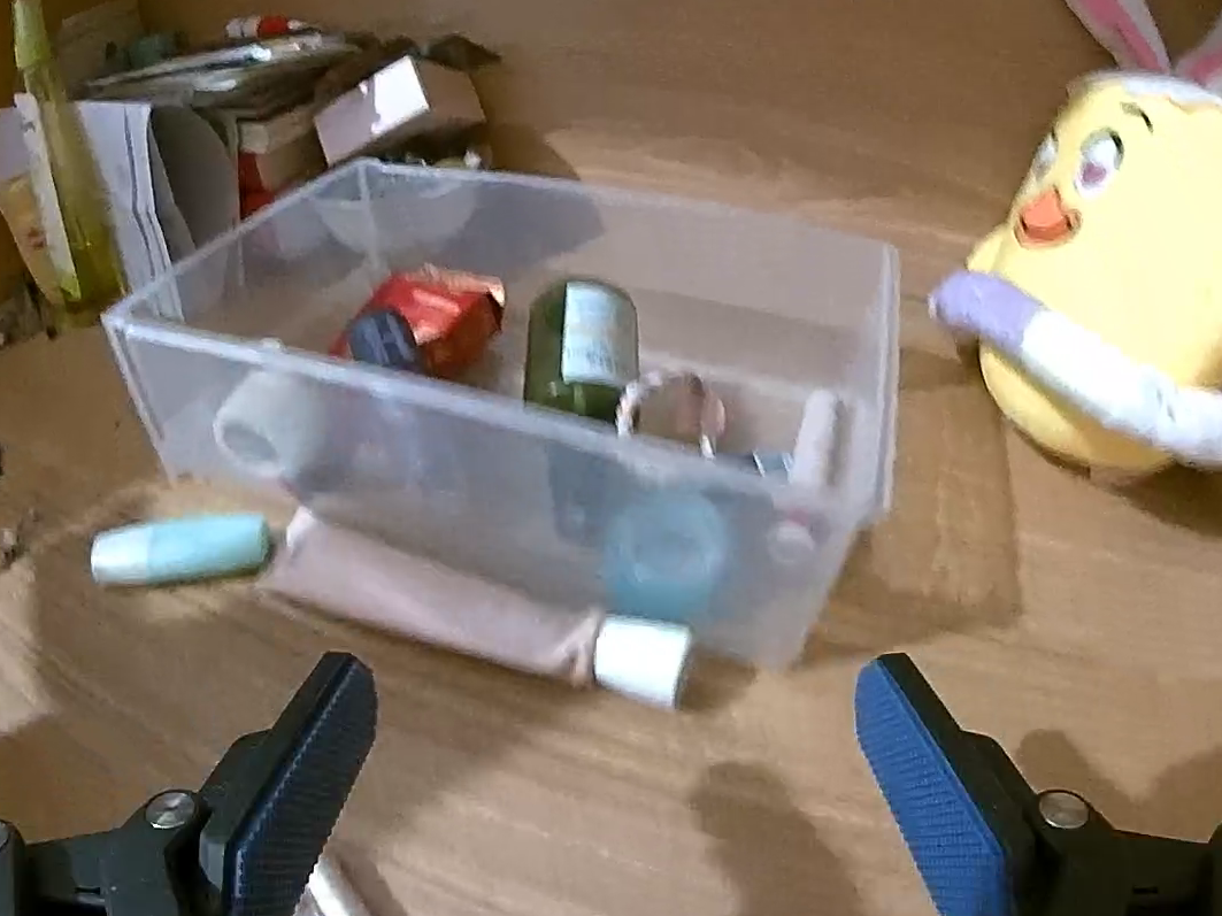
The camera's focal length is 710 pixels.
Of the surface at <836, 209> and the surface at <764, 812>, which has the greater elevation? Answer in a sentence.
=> Of the surface at <836, 209> and the surface at <764, 812>, the surface at <836, 209> is higher.
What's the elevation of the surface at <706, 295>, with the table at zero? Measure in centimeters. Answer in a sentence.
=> Relative to the table, the height of the surface at <706, 295> is 3.4 centimetres.
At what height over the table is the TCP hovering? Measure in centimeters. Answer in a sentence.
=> The fingertips are 6.1 centimetres off the table.
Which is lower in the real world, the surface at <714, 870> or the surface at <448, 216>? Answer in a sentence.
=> Of the surface at <714, 870> and the surface at <448, 216>, the surface at <714, 870> is lower.
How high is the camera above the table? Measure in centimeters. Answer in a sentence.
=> The lens's height over the table is 17.6 centimetres.
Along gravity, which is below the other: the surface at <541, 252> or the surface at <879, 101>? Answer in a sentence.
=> The one that's lower is the surface at <541, 252>.
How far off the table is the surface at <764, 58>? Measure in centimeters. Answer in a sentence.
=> Relative to the table, the height of the surface at <764, 58> is 12.4 centimetres.
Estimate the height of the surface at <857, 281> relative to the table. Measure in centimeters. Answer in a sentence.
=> Relative to the table, the height of the surface at <857, 281> is 5.6 centimetres.
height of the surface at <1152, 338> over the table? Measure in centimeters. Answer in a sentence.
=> Measured up from the table, the surface at <1152, 338> is at 8.6 centimetres.
